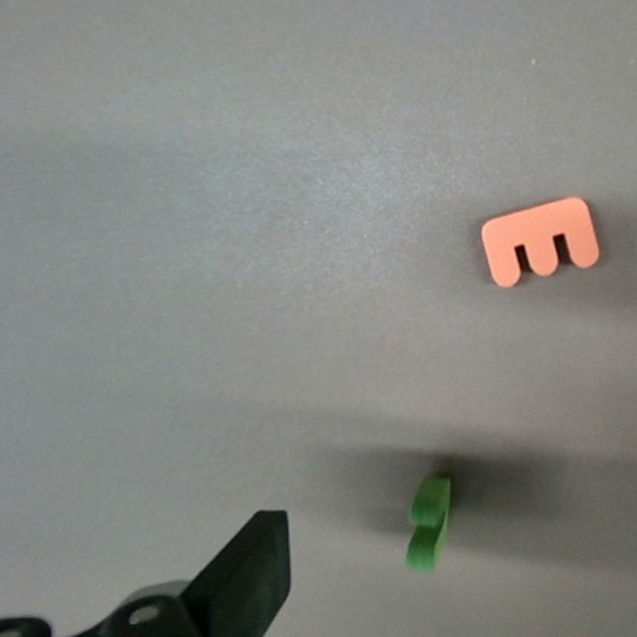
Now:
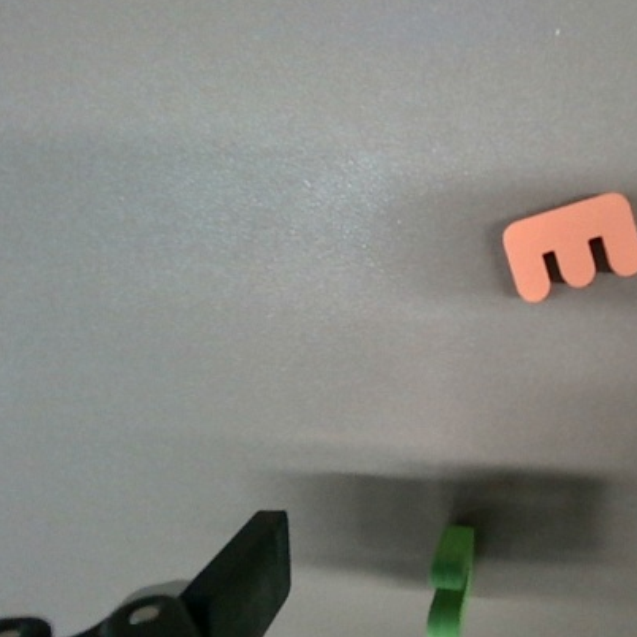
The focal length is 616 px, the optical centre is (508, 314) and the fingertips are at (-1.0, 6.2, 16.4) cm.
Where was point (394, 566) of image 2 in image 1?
[380, 511]
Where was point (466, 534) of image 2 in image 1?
[443, 484]
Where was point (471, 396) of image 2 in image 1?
[451, 367]
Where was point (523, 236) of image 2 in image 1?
[499, 232]
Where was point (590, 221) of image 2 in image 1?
[555, 220]
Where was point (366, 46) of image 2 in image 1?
[373, 68]
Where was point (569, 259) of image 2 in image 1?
[537, 252]
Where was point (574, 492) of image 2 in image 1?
[537, 453]
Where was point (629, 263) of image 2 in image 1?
[587, 257]
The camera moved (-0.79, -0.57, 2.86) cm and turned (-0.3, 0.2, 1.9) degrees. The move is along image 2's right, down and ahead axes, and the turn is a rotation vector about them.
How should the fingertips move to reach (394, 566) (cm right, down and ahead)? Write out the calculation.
Same point in image 1: (380, 511)
Lens distortion: small
With the camera's turn undone = (380, 511) rotated by (0.3, -0.2, -1.9) degrees = (385, 512)
Disparity in y = 512 − 566 = -54 px
Pixels from centre = 512 − 314 = 198 px
Depth = (focal length × move down − pixels from centre × move ahead) / disparity = (616 × (-0.57) − 198 × 2.86) / (-54) = (-351.12 − 566.28) / (-54) = -917.4 / (-54) = 17.0 cm
Right of the camera = (x − centre x) × depth / focal length = (394 − 508) × 17.0 / 616 = -3.1 cm
Down from the camera = (y − centre y) × depth / focal length = (566 − 314) × 17.0 / 616 = 7.0 cm
From the fingertips = (right, down, depth) − fingertips = (-3.1, 7.0, 17.0) − (-1.0, 6.2, 16.4) = (-2.1, 0.8, 0.6) cm
Between the fingers? maybe
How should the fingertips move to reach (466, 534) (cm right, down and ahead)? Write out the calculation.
Same point in image 1: (443, 484)
Lens distortion: small
With the camera's turn undone = (443, 484) rotated by (0.3, -0.2, -1.9) degrees = (447, 483)
Disparity in y = 483 − 534 = -51 px
Pixels from centre = 483 − 314 = 169 px
Depth = (focal length × move down − pixels from centre × move ahead) / disparity = (616 × (-0.57) − 169 × 2.86) / (-51) = (-351.12 − 483.34) / (-51) = -834.46 / (-51) = 16.4 cm
Right of the camera = (x − centre x) × depth / focal length = (466 − 508) × 16.4 / 616 = -1.1 cm
Down from the camera = (y − centre y) × depth / focal length = (534 − 314) × 16.4 / 616 = 5.9 cm
From the fingertips = (right, down, depth) − fingertips = (-1.1, 5.9, 16.4) − (-1.0, 6.2, 16.4) = (-0.1, -0.3, 0.0) cm
Between the fingers? yes
